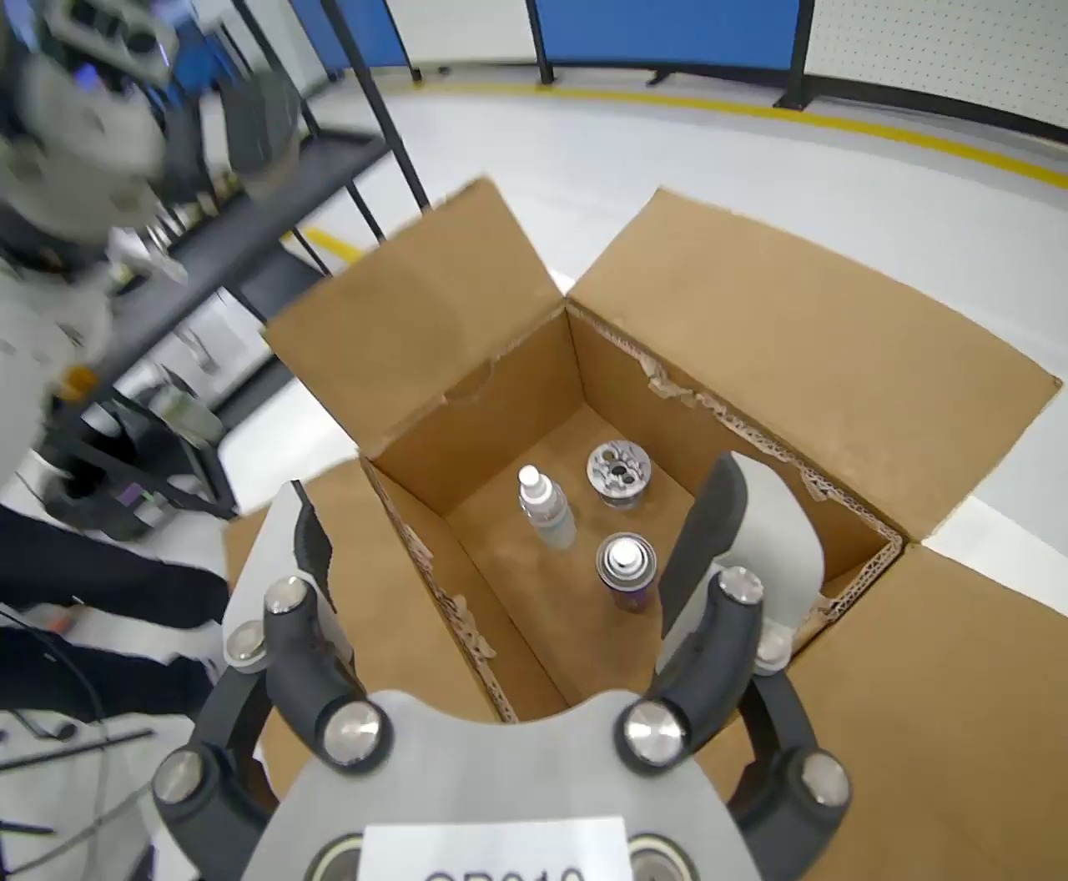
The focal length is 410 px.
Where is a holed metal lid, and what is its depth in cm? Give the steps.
Position in the image: (618, 471)
Opposite edges: (596, 447), (642, 493)
Span in the image = √((642 − 596)² + (493 − 447)²) = 65 px
Actual span ≈ 6.2 cm
Depth = focal length × actual span / span in the image = 410 × 6.2 / 65 = 39.1 cm
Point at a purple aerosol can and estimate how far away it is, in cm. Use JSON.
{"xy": [625, 571], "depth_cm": 28.6}
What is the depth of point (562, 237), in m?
1.638
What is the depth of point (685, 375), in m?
0.288
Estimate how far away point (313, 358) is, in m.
0.337
